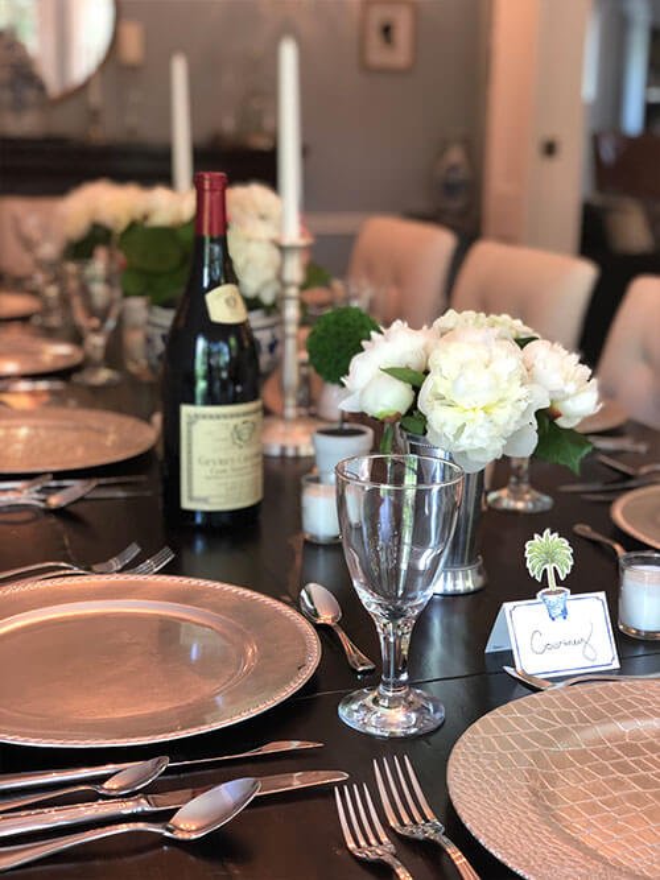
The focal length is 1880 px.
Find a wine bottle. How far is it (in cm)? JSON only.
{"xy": [210, 385], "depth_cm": 161.7}
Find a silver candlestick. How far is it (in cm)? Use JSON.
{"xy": [289, 422], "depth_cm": 191.2}
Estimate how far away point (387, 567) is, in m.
1.212
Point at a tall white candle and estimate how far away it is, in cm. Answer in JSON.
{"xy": [288, 137], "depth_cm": 186.0}
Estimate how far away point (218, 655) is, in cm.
129.0
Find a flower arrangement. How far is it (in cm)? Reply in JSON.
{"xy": [474, 389], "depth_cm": 130.6}
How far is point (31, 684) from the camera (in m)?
1.248
